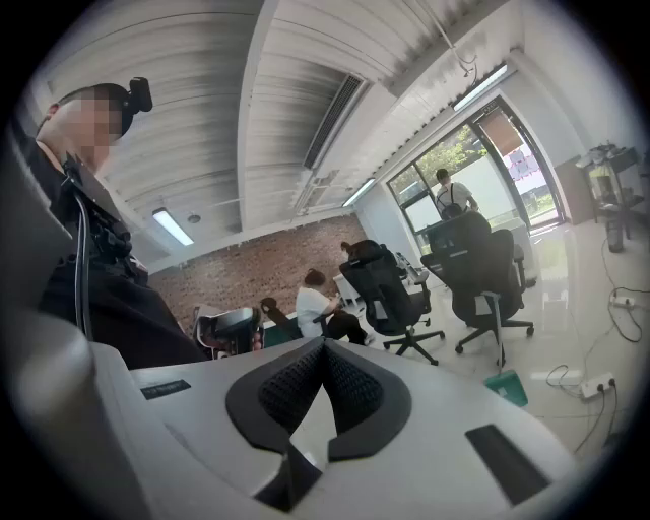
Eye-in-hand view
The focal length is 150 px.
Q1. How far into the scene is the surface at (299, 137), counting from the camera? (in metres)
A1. About 2.340 m.

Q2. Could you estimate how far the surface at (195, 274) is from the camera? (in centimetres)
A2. Somewhere near 356.5 cm.

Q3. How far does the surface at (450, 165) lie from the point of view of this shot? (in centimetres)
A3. Looks like 326.0 cm.

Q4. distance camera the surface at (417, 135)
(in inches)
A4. 127.1 in.

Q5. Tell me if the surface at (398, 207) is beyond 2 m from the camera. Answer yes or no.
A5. Yes

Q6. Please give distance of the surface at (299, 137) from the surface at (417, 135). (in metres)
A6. It's about 3.522 m.

